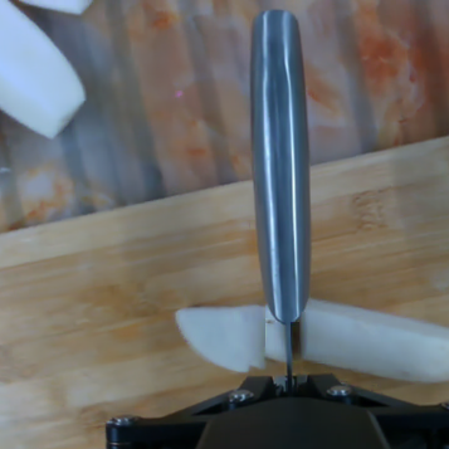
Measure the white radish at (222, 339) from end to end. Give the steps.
Real span ≈ 4.1 cm
Endpoints: (186, 340), (265, 338)
Span in the image = sqrt((265 - 186)^2 + (340 - 338)^2) = 79 px
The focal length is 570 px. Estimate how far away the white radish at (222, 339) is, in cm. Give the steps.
Distance from the camera = focal length * real span / span in the image = 570 * 4.1 / 79 = 29.6 cm
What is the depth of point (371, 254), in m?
0.295
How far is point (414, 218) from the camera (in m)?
0.292
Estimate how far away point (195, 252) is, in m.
0.300
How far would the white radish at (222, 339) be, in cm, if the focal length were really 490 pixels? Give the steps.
Distance from the camera = focal length * real span / span in the image = 490 * 4.1 / 79 = 25.4 cm
